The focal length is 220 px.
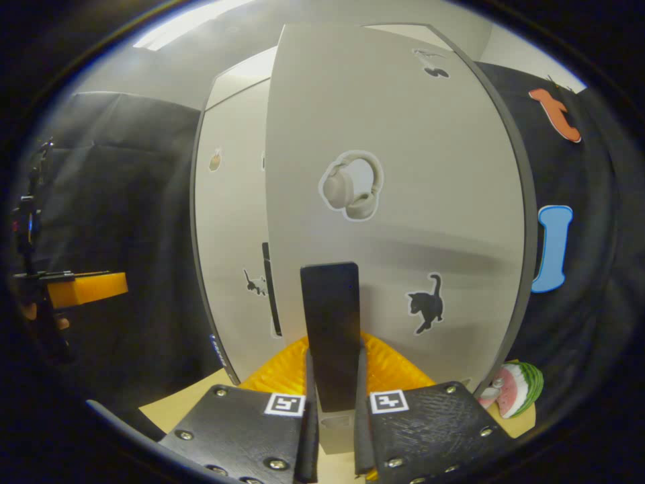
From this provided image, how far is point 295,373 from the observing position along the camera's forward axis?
8.9 cm

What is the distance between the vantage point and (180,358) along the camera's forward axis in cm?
46.4

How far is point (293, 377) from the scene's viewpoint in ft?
0.279

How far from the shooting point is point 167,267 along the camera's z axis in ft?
1.655

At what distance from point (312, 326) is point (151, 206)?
0.619m

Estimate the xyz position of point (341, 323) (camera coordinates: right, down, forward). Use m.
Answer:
(0.010, 0.051, 0.111)

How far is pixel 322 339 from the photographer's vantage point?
11.1 centimetres

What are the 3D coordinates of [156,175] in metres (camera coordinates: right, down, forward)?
(-0.470, -0.216, 0.450)

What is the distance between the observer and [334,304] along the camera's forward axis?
0.111 m

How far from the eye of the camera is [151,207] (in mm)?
464

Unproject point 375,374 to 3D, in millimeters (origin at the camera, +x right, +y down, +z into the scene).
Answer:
(25, 74, 86)

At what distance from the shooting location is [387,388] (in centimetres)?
7.2

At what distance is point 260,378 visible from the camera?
0.082m
